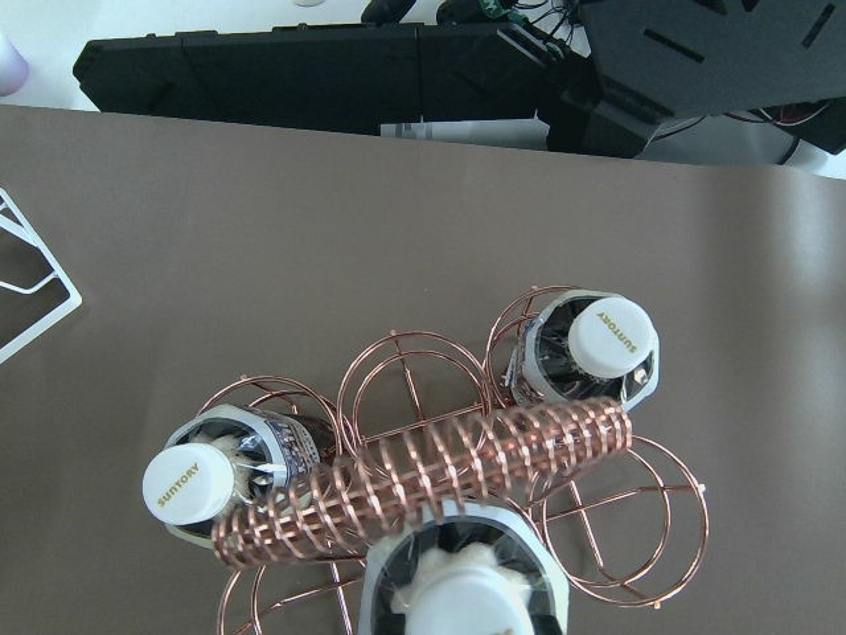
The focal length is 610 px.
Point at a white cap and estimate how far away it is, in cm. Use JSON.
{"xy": [189, 479], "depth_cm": 22.8}
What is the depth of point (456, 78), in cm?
51.7
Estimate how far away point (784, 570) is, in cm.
41.7
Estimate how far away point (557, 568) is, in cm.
19.6
